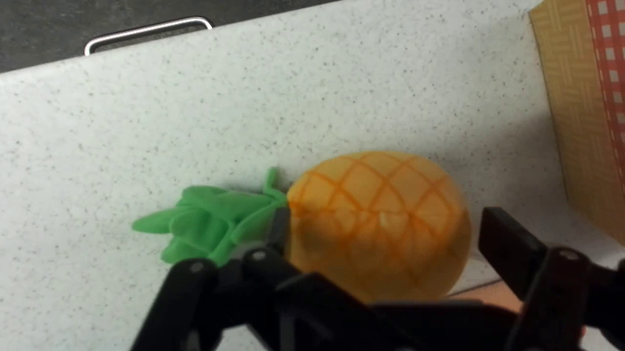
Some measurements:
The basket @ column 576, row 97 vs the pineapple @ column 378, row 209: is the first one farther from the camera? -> Yes
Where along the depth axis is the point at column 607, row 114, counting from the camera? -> The point at column 607, row 114 sits about 18.3 cm away.
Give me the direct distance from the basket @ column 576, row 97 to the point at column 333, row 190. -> Close to 15.5 cm.
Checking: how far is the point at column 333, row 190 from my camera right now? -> It's roughly 16.8 cm from the lens.
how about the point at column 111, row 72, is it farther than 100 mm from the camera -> Yes
